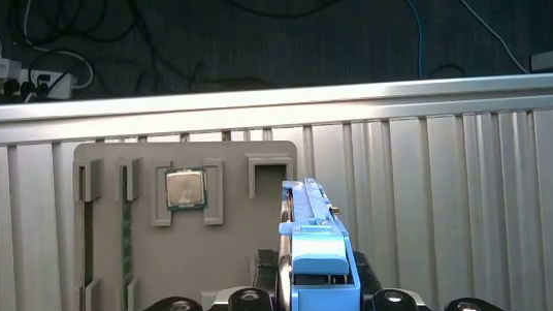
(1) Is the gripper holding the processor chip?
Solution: No, the processor chip is sitting in the grey tray, away from the gripper.
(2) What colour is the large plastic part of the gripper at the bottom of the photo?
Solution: The large plastic part of the gripper is light blue.
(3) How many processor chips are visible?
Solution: Just one.
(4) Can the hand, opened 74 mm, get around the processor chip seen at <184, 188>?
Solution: yes
